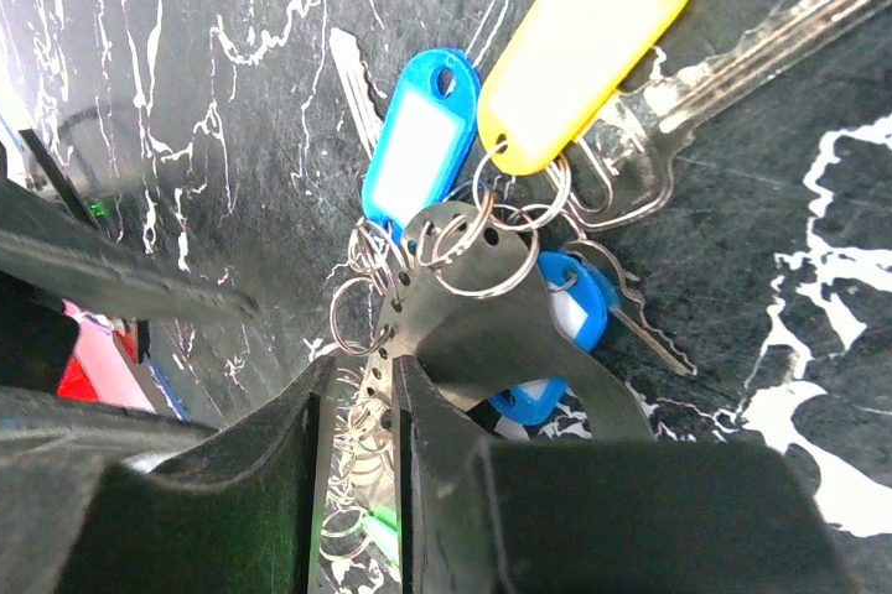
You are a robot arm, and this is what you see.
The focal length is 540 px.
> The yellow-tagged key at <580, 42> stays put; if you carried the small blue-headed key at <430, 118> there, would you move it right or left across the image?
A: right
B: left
A
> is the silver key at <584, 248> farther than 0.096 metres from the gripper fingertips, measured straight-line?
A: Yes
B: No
B
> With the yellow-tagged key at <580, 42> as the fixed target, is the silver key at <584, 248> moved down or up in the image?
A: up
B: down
A
